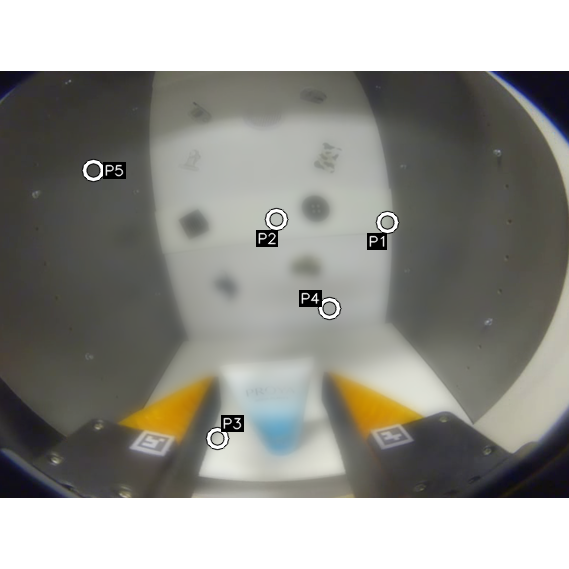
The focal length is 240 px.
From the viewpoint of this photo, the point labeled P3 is 7.0 in away.
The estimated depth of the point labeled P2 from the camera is 13.7 in.
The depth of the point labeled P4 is 15.5 in.
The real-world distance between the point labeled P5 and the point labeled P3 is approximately 13.5 in.
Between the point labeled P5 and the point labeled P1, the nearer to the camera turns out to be the point labeled P5.
